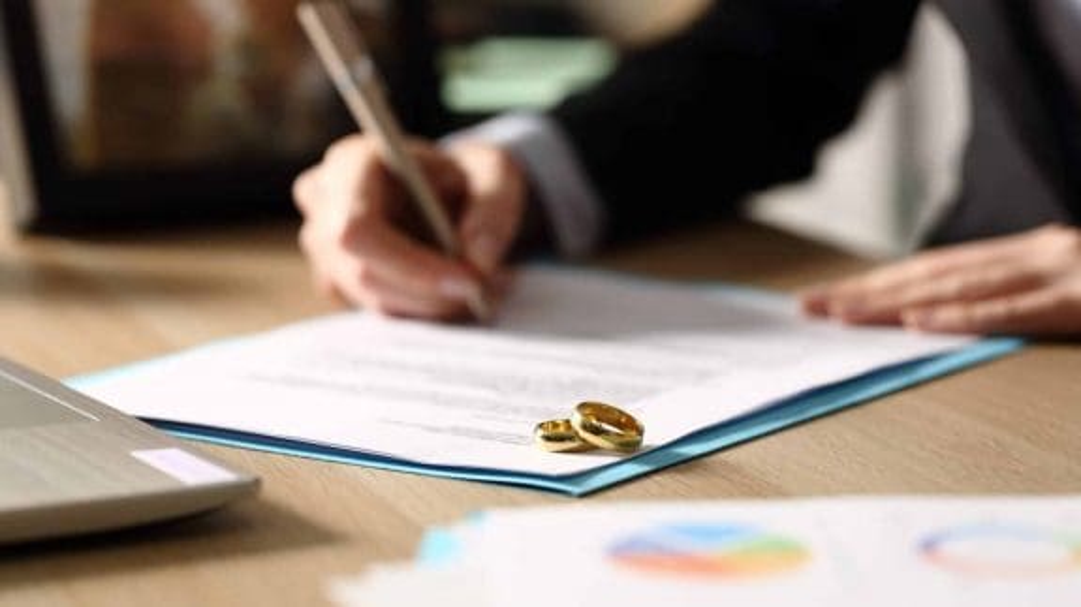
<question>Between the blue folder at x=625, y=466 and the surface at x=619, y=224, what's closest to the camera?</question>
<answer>the blue folder at x=625, y=466</answer>
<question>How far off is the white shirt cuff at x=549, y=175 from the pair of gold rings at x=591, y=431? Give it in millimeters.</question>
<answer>355 millimeters</answer>
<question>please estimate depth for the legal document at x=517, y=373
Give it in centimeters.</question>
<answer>88.1 centimeters</answer>
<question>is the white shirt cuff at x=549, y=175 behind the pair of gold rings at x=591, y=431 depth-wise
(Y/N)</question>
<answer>Y</answer>
